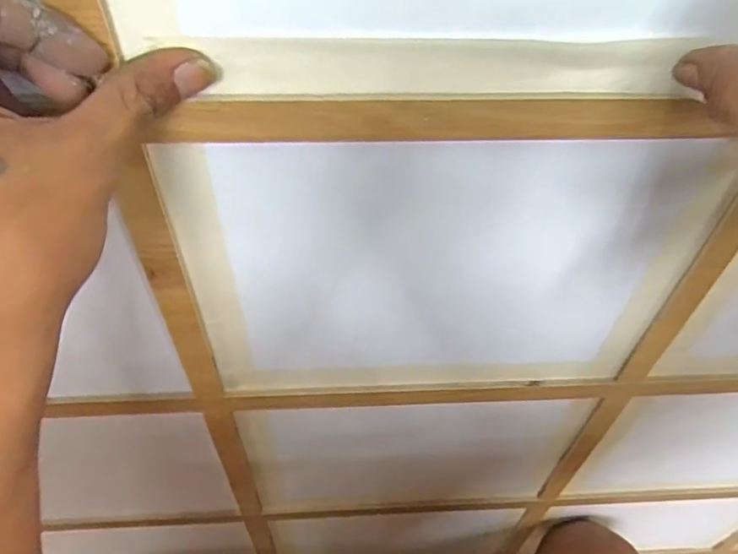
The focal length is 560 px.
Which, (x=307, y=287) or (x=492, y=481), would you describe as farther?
(x=492, y=481)

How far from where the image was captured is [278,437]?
47.7cm

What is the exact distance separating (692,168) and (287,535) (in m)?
0.59

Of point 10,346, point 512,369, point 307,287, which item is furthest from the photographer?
point 512,369

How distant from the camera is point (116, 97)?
8.13 inches

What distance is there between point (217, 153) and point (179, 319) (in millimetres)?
121

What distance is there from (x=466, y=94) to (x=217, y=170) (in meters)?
0.12

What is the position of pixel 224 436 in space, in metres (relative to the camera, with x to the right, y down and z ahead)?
(-0.119, 0.131, 0.457)

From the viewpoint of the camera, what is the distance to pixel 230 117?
0.799ft

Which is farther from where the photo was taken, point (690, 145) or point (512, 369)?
point (512, 369)

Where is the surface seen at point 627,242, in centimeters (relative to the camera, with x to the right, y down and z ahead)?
(14.8, -2.0, 31.9)

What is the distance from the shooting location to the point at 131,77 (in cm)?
20.9

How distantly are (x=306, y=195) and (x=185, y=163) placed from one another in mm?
60

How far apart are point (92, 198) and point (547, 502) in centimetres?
56.6

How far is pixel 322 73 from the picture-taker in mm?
232

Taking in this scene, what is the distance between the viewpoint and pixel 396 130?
248 millimetres

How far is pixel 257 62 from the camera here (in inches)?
8.99

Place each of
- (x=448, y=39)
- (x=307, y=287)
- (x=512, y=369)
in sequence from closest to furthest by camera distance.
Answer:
(x=448, y=39) < (x=307, y=287) < (x=512, y=369)

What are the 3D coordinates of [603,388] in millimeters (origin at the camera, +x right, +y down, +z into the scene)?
(182, 86, 432)

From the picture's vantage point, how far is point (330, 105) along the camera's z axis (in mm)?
239

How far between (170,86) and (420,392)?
0.941ft

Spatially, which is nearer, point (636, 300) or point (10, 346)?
point (10, 346)

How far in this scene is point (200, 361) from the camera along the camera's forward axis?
367mm
